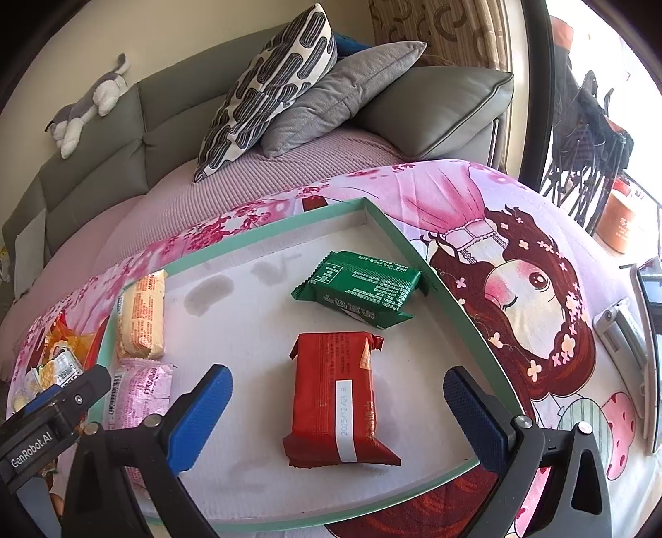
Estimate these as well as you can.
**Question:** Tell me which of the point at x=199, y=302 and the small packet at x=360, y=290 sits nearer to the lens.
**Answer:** the small packet at x=360, y=290

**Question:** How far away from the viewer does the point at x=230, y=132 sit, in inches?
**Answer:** 14.7 inches

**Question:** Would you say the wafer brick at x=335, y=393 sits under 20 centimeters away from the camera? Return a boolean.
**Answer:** true

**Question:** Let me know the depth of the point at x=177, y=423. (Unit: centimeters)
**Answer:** 6.3 centimeters

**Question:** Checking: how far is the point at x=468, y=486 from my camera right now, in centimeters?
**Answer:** 9.1 centimeters

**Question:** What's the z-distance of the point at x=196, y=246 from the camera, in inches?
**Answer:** 10.9 inches

